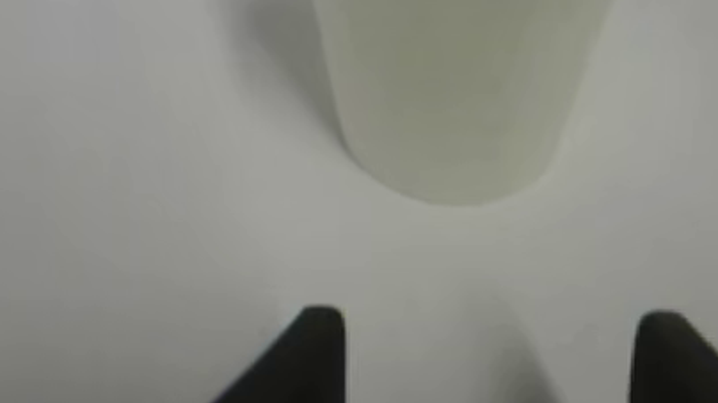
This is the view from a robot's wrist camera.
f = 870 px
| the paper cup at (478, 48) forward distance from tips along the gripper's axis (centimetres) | 3.8 |
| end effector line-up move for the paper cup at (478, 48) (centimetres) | 0.3 left, 3.2 up |
